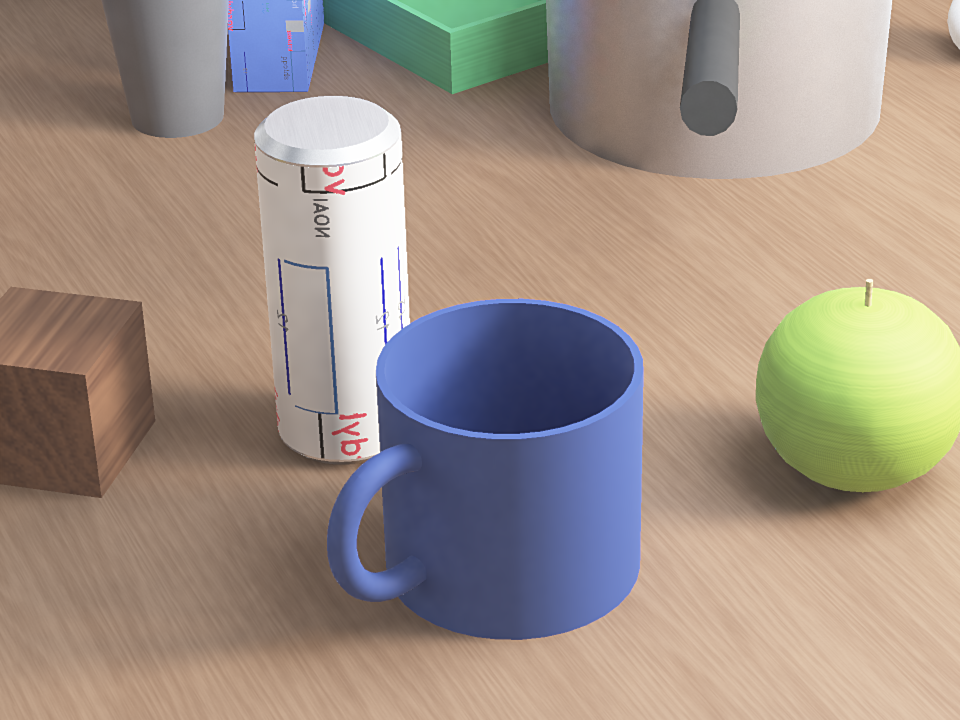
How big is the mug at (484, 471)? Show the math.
Actual size ≈ 12.1 cm
Edge pixels: (482, 637), (488, 300)
Size in the image = √((488 - 482)² + (637 - 300)²) = 337 px
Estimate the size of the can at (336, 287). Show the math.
Actual size ≈ 14.0 cm
Edge pixels: (324, 96), (347, 463)
Size in the image = √((347 - 324)² + (463 - 96)²) = 368 px
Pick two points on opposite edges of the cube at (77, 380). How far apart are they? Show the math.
Actual size ≈ 7.8 cm
Edge pixels: (77, 294), (77, 494)
Size in the image = 494 - 294 = 200 px
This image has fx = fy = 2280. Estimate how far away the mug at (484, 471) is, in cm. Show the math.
Distance = focal length · actual size / size in the image = 2280 · 12.1 / 337 = 81.9 cm
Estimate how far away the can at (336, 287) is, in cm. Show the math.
Distance = focal length · actual size / size in the image = 2280 · 14.0 / 368 = 86.7 cm
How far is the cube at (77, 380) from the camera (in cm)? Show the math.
Distance = focal length · actual size / size in the image = 2280 · 7.8 / 200 = 88.9 cm
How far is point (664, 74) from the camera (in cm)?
105.1
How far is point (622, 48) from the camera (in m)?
1.055
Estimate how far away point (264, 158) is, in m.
0.816
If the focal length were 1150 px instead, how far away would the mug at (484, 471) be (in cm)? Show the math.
Distance = focal length · actual size / size in the image = 1150 · 12.1 / 337 = 41.3 cm
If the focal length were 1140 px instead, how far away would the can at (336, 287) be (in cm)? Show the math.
Distance = focal length · actual size / size in the image = 1140 · 14.0 / 368 = 43.4 cm
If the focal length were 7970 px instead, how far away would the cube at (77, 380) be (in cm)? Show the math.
Distance = focal length · actual size / size in the image = 7970 · 7.8 / 200 = 310.8 cm
